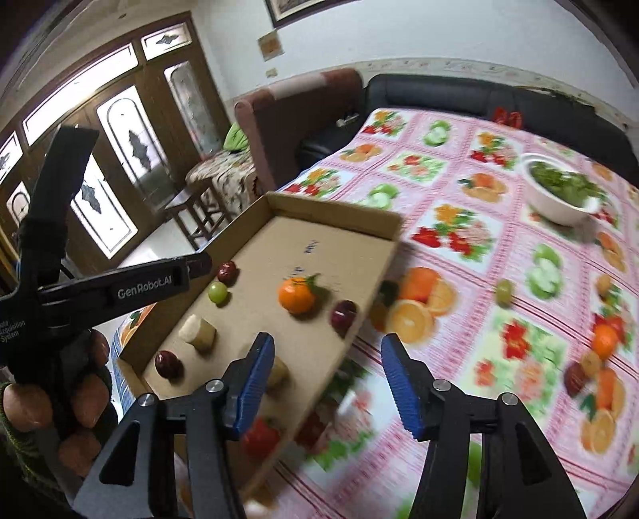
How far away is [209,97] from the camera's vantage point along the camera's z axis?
89.86 inches

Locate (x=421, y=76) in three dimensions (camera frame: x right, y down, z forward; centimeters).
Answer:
(58.9, -123.5, 107.1)

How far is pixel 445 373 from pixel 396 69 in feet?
6.158

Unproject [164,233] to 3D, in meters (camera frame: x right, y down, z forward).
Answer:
(-1.825, -0.467, 2.321)

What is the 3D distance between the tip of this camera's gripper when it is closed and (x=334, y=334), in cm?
8.4

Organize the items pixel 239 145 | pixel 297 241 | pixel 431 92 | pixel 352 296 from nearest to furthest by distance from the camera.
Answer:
pixel 352 296
pixel 297 241
pixel 431 92
pixel 239 145

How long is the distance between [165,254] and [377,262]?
7.802 feet

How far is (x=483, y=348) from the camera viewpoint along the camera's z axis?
172 millimetres

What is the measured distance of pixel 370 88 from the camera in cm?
125.6

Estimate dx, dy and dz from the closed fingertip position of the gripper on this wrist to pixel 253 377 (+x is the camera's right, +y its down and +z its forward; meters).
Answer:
(-0.029, 0.003, -0.044)

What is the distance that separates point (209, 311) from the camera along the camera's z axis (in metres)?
0.255

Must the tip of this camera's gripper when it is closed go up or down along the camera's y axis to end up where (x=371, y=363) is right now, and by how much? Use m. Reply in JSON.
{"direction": "down", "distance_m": 0.036}

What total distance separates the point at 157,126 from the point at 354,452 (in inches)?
128.14

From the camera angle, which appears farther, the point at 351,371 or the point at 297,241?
the point at 297,241

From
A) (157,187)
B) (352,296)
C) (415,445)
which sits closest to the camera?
(415,445)

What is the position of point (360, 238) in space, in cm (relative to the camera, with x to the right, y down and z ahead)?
(4.0, -4.3, 28.7)

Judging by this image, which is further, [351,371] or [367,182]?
[367,182]

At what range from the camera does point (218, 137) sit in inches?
106.01

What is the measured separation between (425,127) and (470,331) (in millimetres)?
428

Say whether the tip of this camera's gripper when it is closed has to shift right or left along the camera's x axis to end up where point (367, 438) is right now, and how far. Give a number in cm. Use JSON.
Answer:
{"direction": "right", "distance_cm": 2.9}

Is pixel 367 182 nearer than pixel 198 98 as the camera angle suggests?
Yes

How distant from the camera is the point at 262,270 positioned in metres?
0.281

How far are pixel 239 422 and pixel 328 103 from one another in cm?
168.4

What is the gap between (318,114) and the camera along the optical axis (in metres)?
1.298

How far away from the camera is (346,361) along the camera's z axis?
197mm

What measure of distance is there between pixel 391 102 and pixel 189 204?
4.934 ft

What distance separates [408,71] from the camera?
1172 mm
